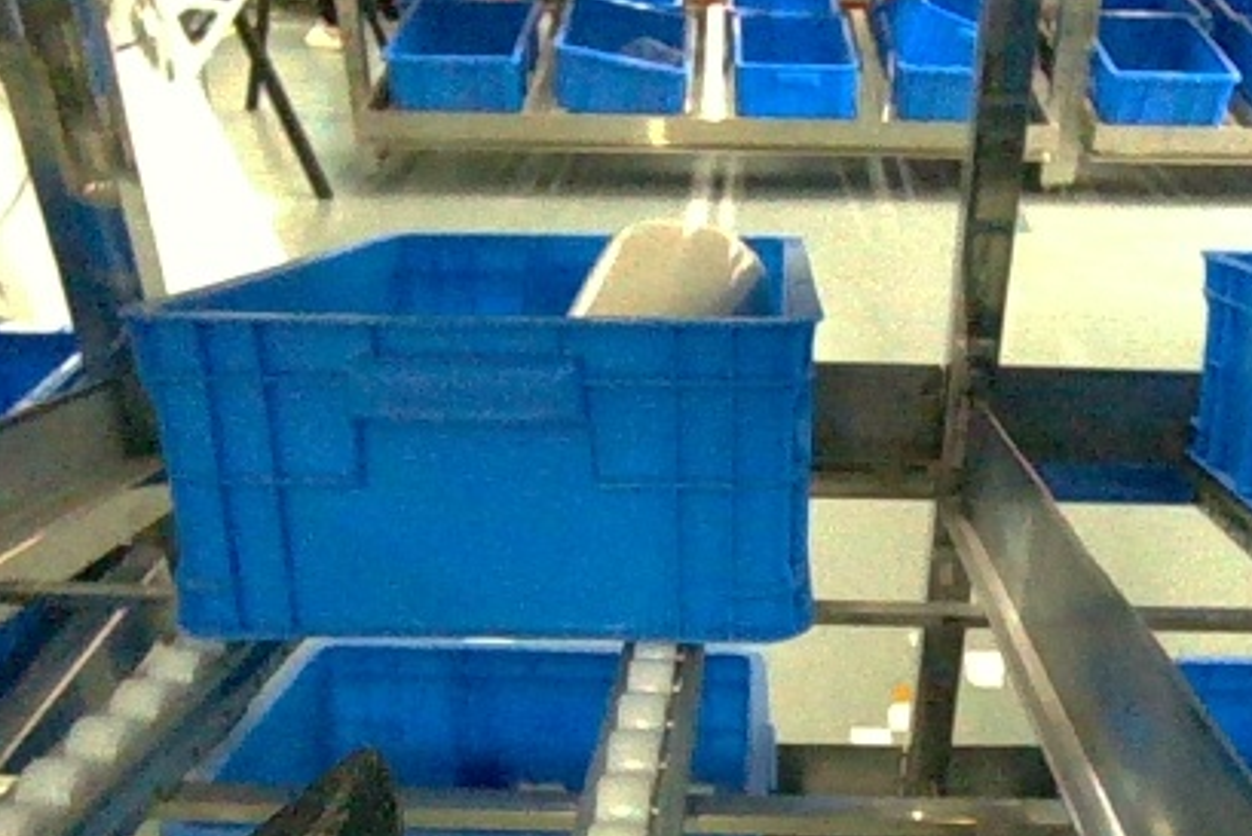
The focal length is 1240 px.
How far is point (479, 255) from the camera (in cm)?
93.6
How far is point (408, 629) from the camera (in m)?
0.609
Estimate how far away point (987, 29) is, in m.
0.864
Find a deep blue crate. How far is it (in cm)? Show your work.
Position in the image: (479, 442)
Endpoints: (159, 434), (811, 439)
Apparent size = √((811 - 159)² + (439 - 434)²) = 652 px
Real size ≈ 30.1 cm
Depth = focal length · real size / apparent size = 1240 · 30.1 / 652 = 57.2 cm
